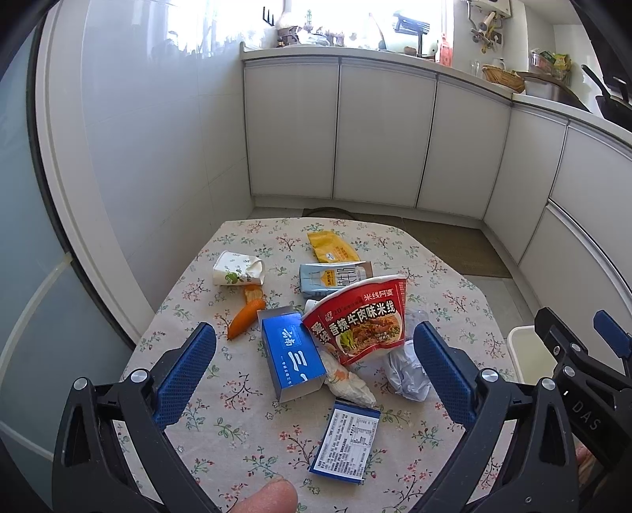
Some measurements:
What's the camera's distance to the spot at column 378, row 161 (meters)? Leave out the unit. 0.974
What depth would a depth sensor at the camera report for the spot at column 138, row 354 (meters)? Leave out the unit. 0.284
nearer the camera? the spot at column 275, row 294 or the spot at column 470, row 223 spot at column 275, row 294
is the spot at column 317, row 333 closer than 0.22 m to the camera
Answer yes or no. no
